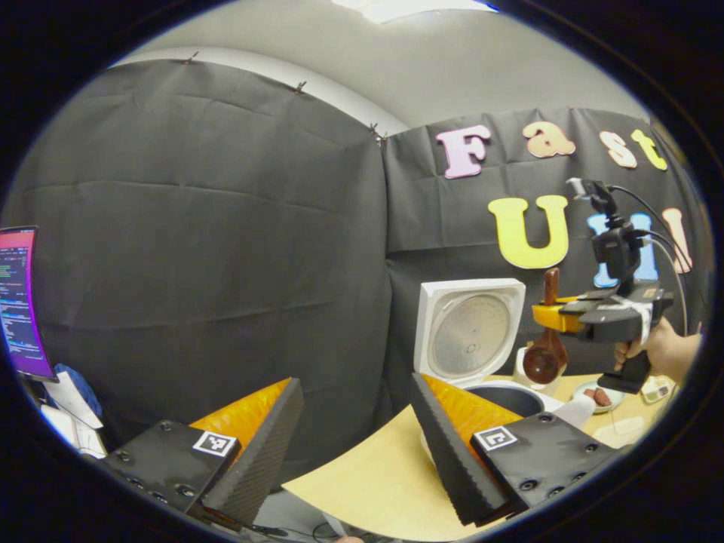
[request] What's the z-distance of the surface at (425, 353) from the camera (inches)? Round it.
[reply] Roughly 18 in from the viewpoint.
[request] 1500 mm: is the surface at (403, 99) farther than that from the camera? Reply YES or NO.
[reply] YES
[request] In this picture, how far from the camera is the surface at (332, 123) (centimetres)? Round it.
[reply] Roughly 104 cm from the viewpoint.
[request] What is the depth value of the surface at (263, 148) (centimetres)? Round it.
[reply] That's 72 cm.
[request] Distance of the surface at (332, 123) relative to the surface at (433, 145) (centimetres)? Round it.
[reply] roughly 57 cm
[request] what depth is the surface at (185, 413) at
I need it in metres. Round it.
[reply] 0.46 m from the camera.
